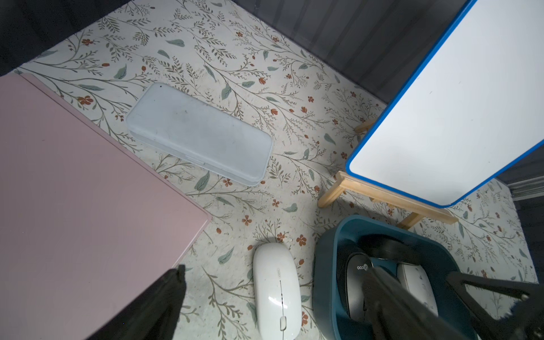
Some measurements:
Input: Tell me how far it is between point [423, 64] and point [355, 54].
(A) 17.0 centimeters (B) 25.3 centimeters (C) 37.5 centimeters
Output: C
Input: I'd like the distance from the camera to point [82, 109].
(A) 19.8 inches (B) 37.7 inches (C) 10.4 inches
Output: C
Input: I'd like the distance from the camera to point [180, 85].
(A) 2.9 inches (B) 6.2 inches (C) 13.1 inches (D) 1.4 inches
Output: C
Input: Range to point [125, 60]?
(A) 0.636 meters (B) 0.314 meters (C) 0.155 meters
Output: B
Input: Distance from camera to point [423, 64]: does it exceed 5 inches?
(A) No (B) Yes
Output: B
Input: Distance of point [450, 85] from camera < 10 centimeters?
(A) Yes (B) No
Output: B
